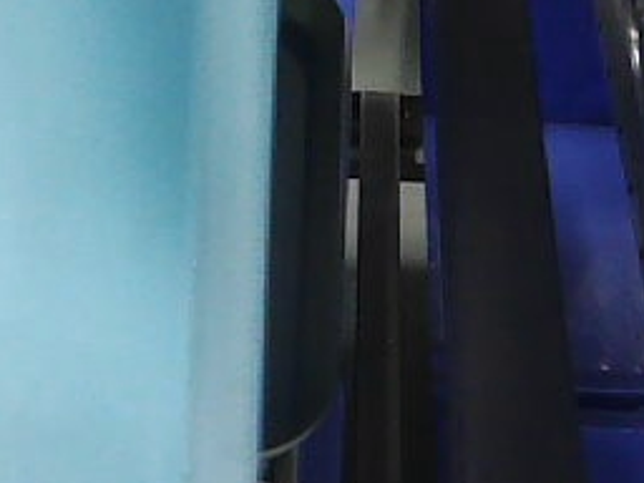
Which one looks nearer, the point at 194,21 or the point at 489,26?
the point at 194,21

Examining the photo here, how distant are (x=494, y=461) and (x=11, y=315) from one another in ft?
0.65

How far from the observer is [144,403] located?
21.1 centimetres

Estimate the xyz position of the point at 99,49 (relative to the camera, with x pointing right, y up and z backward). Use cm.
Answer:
(-3.6, 3.2, -20.3)

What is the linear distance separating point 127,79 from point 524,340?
0.22 metres

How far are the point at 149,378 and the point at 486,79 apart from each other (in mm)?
292

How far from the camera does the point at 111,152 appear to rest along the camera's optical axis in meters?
0.21

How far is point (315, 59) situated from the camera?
1.501 ft

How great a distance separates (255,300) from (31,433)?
114mm

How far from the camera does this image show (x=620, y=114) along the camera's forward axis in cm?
56.1

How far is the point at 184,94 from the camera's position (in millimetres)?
206

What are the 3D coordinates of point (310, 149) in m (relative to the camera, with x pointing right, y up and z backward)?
(-0.004, 0.031, -0.428)

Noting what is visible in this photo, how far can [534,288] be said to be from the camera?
16.13 inches

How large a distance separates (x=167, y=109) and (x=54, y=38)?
0.02m

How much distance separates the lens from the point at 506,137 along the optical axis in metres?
0.46

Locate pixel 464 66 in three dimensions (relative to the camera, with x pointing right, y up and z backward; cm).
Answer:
(5.3, 6.6, -48.1)

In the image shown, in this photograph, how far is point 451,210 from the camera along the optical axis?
43.4 cm

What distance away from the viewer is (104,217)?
20.8cm

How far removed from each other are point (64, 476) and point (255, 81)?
120 mm
